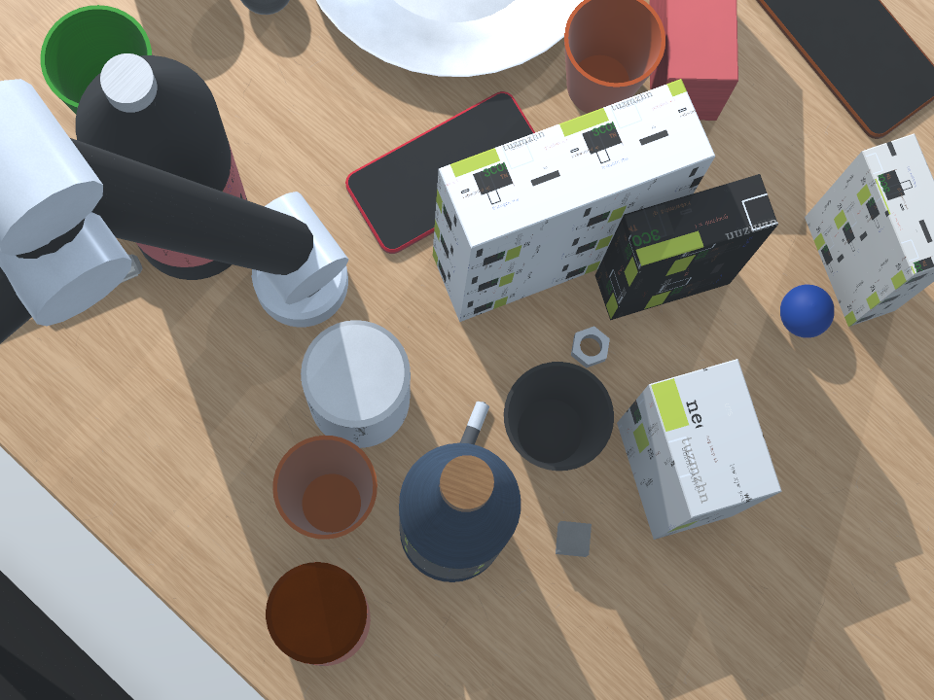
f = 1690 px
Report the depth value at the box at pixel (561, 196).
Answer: 1.06 m
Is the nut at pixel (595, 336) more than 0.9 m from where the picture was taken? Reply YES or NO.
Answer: YES
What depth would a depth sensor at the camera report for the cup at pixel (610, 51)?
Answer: 1.30 m
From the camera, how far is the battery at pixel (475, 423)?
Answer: 1.24 m
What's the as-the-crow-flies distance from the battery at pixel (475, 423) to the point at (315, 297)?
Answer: 0.15 m
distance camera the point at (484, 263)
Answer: 1.10 m
